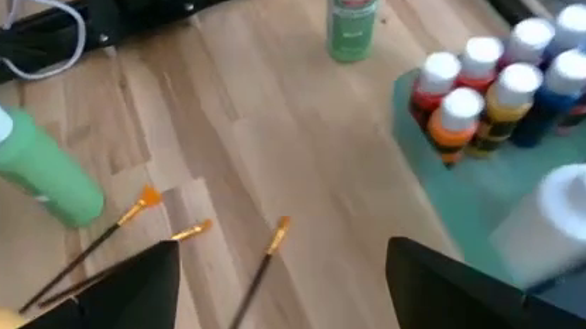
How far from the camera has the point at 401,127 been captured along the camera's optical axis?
1.388 ft

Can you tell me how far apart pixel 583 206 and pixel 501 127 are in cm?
14.6

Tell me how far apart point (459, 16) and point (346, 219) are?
0.274 m

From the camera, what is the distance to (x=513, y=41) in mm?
389

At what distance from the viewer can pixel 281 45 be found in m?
0.525

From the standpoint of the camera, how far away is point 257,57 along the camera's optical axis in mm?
519

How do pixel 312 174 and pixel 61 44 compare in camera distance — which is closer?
pixel 312 174

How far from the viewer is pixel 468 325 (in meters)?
0.077

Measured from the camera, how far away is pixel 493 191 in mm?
428

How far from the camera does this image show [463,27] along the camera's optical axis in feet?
1.707

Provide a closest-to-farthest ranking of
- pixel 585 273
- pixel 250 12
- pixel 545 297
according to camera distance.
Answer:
1. pixel 585 273
2. pixel 545 297
3. pixel 250 12

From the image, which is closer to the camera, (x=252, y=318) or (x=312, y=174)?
(x=252, y=318)

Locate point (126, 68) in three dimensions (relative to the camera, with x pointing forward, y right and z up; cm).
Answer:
(52.3, -19.6, 11.3)

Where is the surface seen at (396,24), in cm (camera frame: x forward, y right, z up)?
(52.9, 11.4, 15.6)

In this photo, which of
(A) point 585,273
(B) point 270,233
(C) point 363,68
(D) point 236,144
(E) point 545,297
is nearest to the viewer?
(A) point 585,273

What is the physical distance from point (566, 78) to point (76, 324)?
1.283ft

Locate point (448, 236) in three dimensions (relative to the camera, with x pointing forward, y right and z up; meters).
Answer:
(0.410, 0.134, -0.063)

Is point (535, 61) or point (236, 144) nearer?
point (535, 61)

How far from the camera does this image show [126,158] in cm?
46.3

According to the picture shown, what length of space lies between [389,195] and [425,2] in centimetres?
24.8

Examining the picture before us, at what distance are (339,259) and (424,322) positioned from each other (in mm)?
319

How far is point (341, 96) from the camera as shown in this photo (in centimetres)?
48.6

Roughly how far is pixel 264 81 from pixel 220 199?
0.146 m
